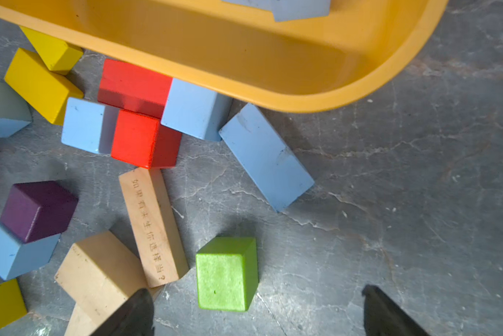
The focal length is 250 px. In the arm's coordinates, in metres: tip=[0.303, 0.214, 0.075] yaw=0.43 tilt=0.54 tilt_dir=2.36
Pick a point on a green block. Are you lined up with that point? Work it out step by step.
Green block: at (227, 258)
Going straight down, the gripper lands at: (279, 245)
Offset right in the picture: about -0.026 m
Offset up in the picture: about 0.000 m
Picture right, in the arm's axes = (cos(yaw), sin(yaw)) = (cos(0.43), sin(0.43)) = (0.909, 0.417)
Picture up, in the arm's axes = (-sin(yaw), cos(yaw)) = (-0.417, 0.909)
Move = offset right * picture right + offset up * picture up = -0.026 * (0.909, 0.417) + 0.000 * (-0.417, 0.909) = (-0.024, -0.011) m
New position = tip + move = (0.303, 0.214) + (-0.024, -0.011) = (0.279, 0.203) m
Length of the move = sqrt((-0.024)^2 + (-0.011)^2) = 0.026 m
Lined up (within 0.02 m)? 0.026 >= 0.02, so no
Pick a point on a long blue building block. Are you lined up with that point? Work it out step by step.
Long blue building block: at (195, 113)
Going straight down, the gripper lands at: (279, 245)
Offset right in the picture: about -0.045 m
Offset up in the picture: about 0.077 m
Picture right, in the arm's axes = (cos(yaw), sin(yaw)) = (cos(0.43), sin(0.43)) = (0.909, 0.417)
Picture up, in the arm's axes = (-sin(yaw), cos(yaw)) = (-0.417, 0.909)
Move = offset right * picture right + offset up * picture up = -0.045 * (0.909, 0.417) + 0.077 * (-0.417, 0.909) = (-0.073, 0.051) m
New position = tip + move = (0.303, 0.214) + (-0.073, 0.051) = (0.230, 0.265) m
Length of the move = sqrt((-0.073)^2 + 0.051^2) = 0.089 m
Lined up (within 0.02 m)? 0.089 >= 0.02, so no
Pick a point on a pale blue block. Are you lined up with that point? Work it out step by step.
Pale blue block: at (12, 258)
Going straight down, the gripper lands at: (279, 245)
Offset right in the picture: about -0.184 m
Offset up in the picture: about -0.012 m
Picture right, in the arm's axes = (cos(yaw), sin(yaw)) = (cos(0.43), sin(0.43)) = (0.909, 0.417)
Picture up, in the arm's axes = (-sin(yaw), cos(yaw)) = (-0.417, 0.909)
Move = offset right * picture right + offset up * picture up = -0.184 * (0.909, 0.417) + (-0.012) * (-0.417, 0.909) = (-0.162, -0.088) m
New position = tip + move = (0.303, 0.214) + (-0.162, -0.088) = (0.141, 0.126) m
Length of the move = sqrt((-0.162)^2 + (-0.088)^2) = 0.184 m
Lined up (within 0.02 m)? 0.184 >= 0.02, so no
